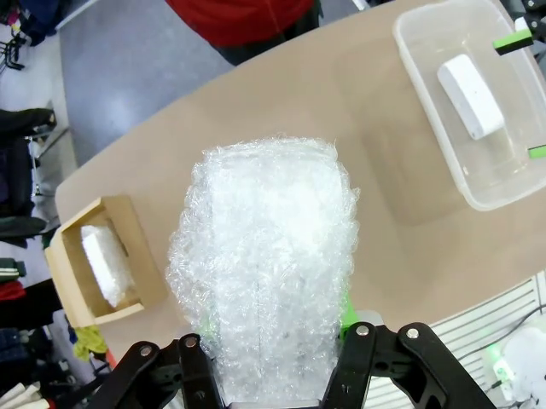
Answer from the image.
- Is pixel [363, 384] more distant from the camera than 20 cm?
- No
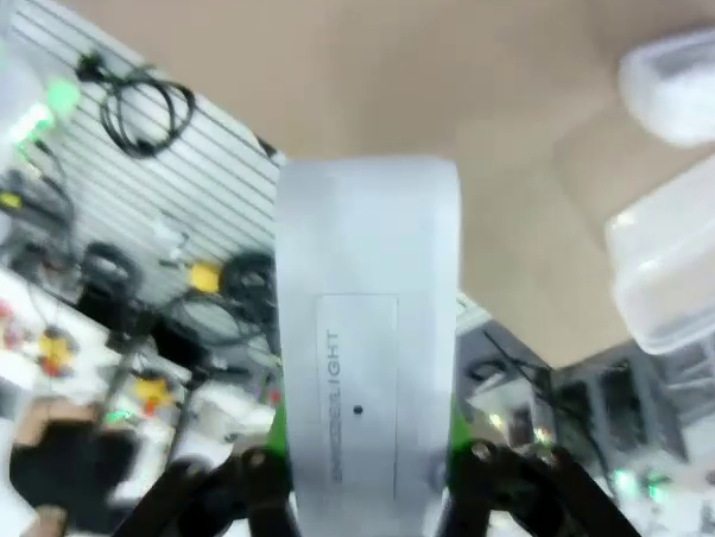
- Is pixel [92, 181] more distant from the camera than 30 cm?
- Yes
